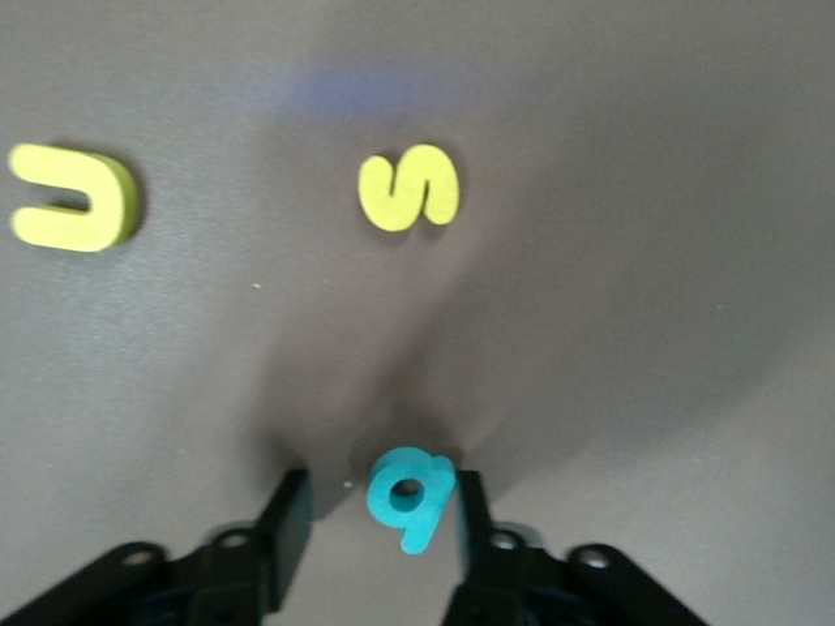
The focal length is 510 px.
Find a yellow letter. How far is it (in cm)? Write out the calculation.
Location: (99, 176)
Opposite edges: (64, 248), (78, 151)
Span in the image = sqrt((78 - 64)^2 + (248 - 151)^2) = 98 px
Real span: about 2.3 cm
Distance = focal length * real span / span in the image = 510 * 2.3 / 98 = 12.0 cm
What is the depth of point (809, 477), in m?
0.171
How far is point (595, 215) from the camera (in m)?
0.138
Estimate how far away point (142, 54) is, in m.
0.118
